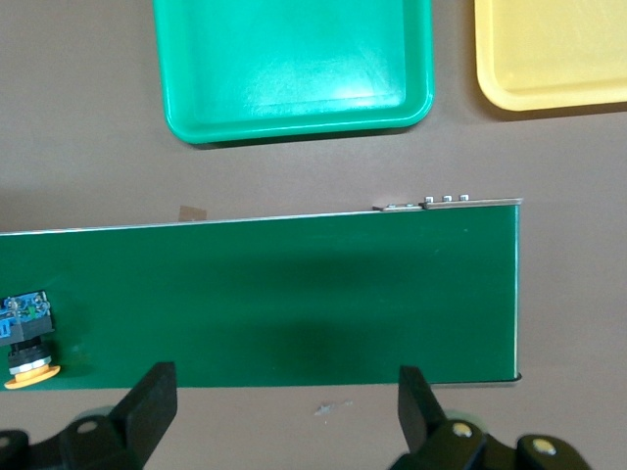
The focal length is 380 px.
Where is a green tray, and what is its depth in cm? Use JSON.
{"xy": [253, 69], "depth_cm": 37.1}
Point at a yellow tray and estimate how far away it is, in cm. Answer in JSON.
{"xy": [547, 53], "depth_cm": 34.7}
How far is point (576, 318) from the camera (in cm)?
37.7
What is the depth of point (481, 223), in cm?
30.9
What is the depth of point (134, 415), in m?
0.115
